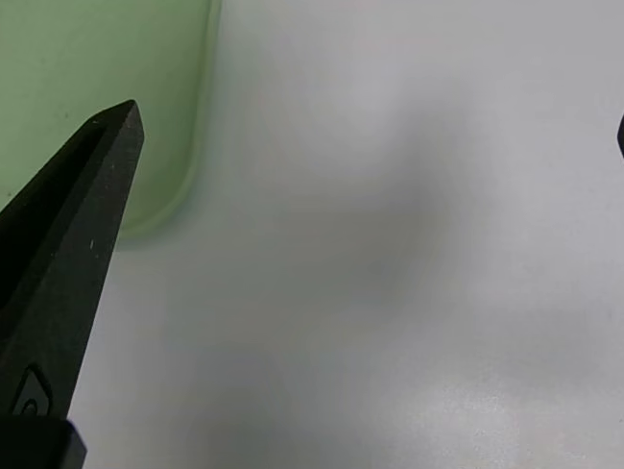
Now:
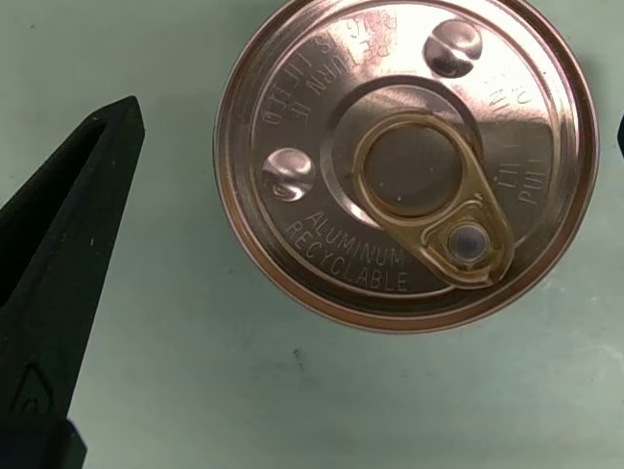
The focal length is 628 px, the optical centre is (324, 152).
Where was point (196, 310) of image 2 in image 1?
out of view
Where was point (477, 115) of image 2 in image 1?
out of view
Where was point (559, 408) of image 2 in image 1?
[129, 17]
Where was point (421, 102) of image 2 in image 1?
out of view
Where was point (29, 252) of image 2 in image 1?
on the gripper
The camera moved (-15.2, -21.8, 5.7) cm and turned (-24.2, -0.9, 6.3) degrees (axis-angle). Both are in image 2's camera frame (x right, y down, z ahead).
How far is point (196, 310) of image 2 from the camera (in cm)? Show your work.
Same point in image 1: out of view, so can't triangulate
Depth by eye: about 16.5 cm
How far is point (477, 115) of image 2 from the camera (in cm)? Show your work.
Same point in image 1: out of view, so can't triangulate
Depth by eye: about 11.4 cm
